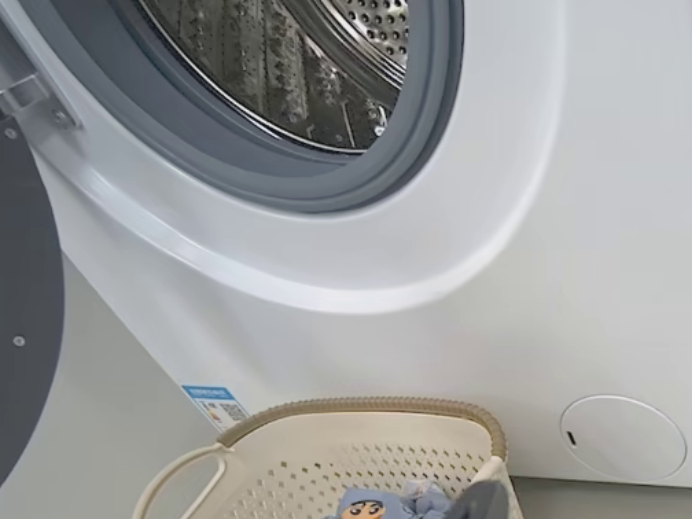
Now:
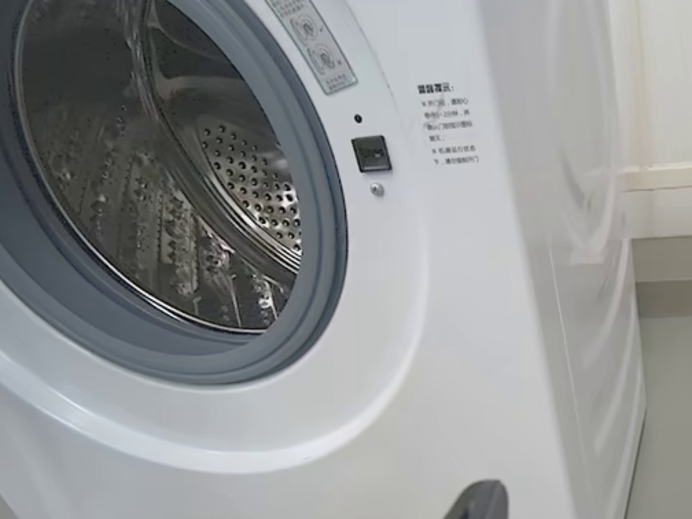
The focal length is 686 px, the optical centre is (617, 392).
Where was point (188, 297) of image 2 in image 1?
[301, 125]
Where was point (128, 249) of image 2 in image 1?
[234, 73]
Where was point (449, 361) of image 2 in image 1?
[588, 167]
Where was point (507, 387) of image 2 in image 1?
[661, 198]
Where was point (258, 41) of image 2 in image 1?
out of view
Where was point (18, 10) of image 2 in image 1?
out of view
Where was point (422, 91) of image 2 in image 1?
out of view
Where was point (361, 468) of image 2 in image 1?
[492, 306]
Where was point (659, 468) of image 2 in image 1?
out of view
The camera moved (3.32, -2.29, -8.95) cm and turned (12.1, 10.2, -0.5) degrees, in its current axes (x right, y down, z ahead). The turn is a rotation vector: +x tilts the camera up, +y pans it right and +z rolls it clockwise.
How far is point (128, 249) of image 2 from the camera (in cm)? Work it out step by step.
In image 1: (234, 73)
Lens distortion: too large to triangulate
Estimated depth ≈ 59.6 cm
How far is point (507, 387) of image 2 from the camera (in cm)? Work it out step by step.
In image 1: (661, 198)
Lens distortion: small
Corrected for the turn = (661, 198) rotated by (-12.1, -10.2, 0.5) degrees = (540, 347)
Parallax in y = 347 − 387 = -40 px
Pixels from centre = 347 − 392 = -45 px
Depth = (focal length × move down − pixels from centre × move ahead) ÷ parallax = (686 × (-2.29) − (-45) × (-8.95)) ÷ (-40) = (-1570.94 − 402.75) ÷ (-40) = -1973.69 ÷ (-40) = 49.3 cm
